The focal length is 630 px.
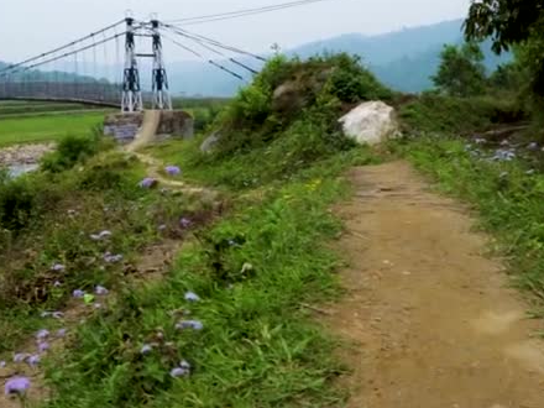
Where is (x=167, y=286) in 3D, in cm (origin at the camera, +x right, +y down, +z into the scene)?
(-65, 51, 391)

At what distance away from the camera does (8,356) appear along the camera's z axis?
398cm

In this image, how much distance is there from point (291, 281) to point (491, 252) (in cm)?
138

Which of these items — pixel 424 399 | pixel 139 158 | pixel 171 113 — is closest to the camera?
pixel 424 399

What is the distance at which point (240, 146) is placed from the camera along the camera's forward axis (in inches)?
458

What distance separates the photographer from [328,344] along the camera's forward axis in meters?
2.92

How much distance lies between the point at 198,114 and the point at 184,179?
19225 mm

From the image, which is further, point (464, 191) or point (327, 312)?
point (464, 191)

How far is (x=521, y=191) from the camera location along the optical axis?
517 centimetres

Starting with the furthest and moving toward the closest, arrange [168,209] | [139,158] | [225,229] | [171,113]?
[171,113] > [139,158] > [168,209] > [225,229]

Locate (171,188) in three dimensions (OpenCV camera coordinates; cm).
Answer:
(-158, -24, 990)

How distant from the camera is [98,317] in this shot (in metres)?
3.57

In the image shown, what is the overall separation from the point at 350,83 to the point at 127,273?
7.47 metres

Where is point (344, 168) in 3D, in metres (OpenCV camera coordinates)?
(0.87, -0.43, 7.72)

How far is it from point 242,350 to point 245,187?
20.9ft

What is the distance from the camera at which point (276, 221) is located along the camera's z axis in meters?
4.89

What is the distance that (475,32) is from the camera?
8.94 m

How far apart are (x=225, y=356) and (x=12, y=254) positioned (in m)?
4.31

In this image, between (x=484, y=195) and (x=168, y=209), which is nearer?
(x=484, y=195)

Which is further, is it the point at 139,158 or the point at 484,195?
the point at 139,158

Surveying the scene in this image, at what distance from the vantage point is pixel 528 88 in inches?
361

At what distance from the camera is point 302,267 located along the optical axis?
381cm

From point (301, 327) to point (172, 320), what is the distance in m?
0.62
